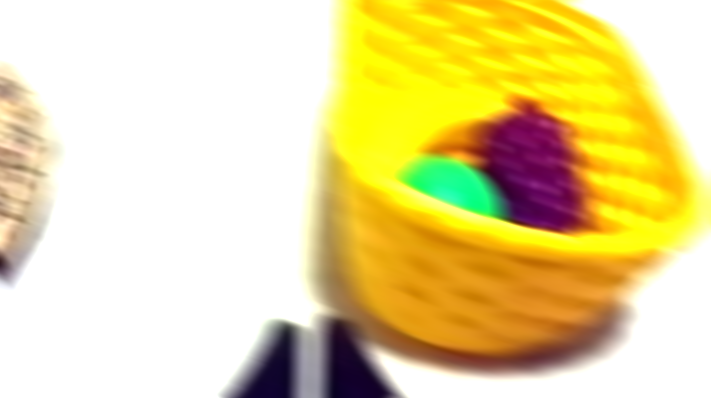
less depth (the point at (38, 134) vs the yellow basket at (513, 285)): the yellow basket at (513, 285)
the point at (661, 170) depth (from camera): 324 mm
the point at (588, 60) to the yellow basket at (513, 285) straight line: 201 mm
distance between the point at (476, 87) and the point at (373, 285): 182 mm
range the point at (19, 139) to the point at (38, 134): 12 mm
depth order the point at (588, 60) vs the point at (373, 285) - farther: the point at (588, 60)
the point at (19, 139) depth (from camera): 362 mm
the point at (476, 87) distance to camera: 428 mm
